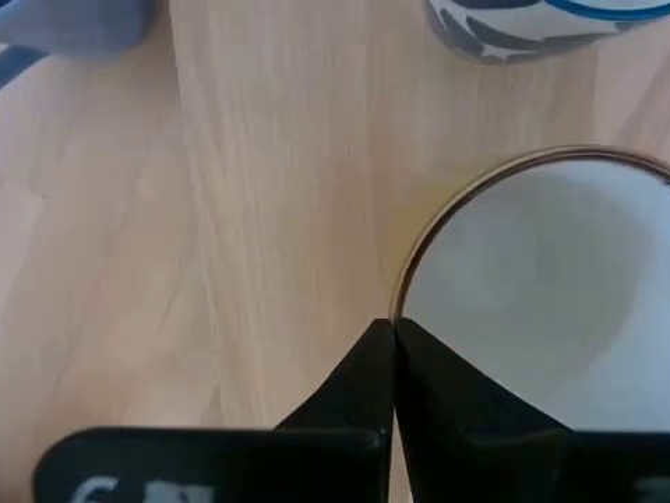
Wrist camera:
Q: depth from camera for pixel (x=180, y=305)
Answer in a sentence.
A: The camera's distance to pixel (x=180, y=305) comes out to 29.5 centimetres.
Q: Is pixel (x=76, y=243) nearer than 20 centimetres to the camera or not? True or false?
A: False
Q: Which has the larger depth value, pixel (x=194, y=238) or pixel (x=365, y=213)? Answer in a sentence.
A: Of pixel (x=194, y=238) and pixel (x=365, y=213), the camera is farther from pixel (x=194, y=238).
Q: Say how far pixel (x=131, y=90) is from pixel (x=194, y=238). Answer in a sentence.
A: Pixel (x=194, y=238) lies at a distance from pixel (x=131, y=90) of about 9.4 centimetres.
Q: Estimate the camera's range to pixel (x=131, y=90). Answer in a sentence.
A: Judging by eye, pixel (x=131, y=90) is 27.1 centimetres from the camera.
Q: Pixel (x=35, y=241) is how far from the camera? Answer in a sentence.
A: Seen from the camera, pixel (x=35, y=241) lies at a depth of 28.6 centimetres.
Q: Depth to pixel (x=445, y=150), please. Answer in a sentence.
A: The z-distance from the camera to pixel (x=445, y=150) is 23.2 centimetres.
